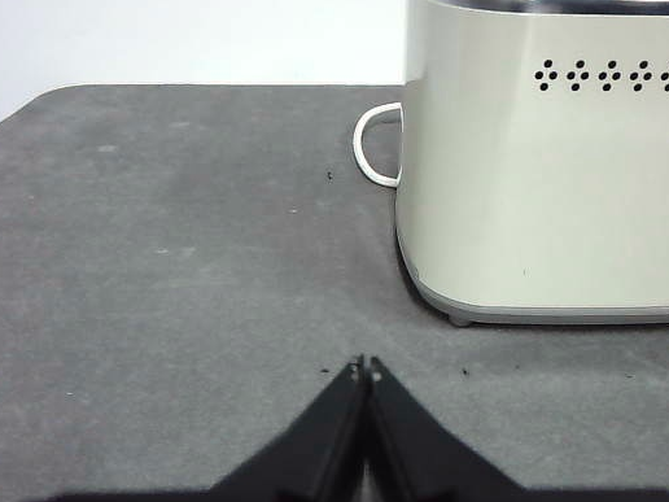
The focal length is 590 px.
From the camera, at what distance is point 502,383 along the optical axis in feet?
0.987

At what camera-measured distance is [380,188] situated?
1.628 ft

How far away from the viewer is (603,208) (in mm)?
282

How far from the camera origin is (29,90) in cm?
74.9

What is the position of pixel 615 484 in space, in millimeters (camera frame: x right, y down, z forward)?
(121, 101, 249)

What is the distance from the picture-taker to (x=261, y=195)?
0.490 meters

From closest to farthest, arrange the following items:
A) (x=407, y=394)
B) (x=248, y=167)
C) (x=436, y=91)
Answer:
(x=407, y=394), (x=436, y=91), (x=248, y=167)

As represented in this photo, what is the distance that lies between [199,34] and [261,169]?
0.285 meters

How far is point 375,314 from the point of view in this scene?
35.3 centimetres

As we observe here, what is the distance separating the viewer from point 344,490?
9.8 cm

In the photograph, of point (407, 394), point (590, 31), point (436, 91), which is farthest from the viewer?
point (436, 91)

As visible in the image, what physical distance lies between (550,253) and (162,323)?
0.221 metres

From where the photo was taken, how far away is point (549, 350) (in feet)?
1.052

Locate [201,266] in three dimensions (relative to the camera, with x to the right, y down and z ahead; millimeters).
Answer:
(-89, 11, 401)

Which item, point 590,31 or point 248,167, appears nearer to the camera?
point 590,31

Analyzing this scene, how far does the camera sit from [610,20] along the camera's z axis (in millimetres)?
237

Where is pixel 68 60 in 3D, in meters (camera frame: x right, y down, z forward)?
(-0.320, -0.230, 0.733)

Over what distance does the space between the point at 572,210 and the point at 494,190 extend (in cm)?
4.0

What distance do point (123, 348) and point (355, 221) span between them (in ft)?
0.634

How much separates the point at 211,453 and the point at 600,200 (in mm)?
218

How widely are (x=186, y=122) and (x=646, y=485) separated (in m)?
0.541

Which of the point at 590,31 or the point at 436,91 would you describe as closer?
the point at 590,31

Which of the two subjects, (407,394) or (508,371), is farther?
(508,371)
